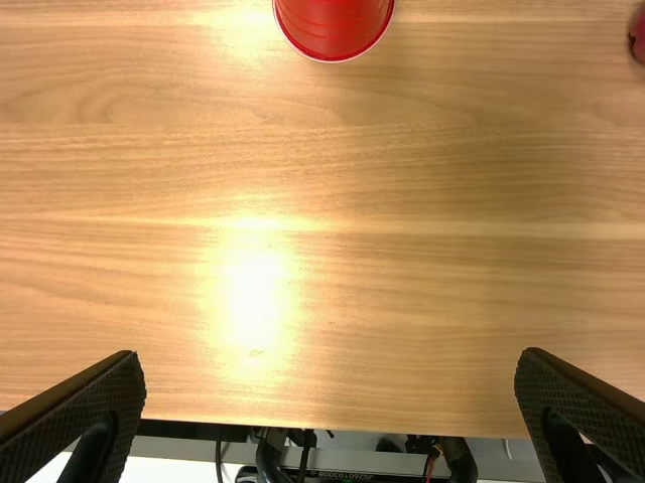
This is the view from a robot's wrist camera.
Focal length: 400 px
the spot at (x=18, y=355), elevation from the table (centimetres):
0
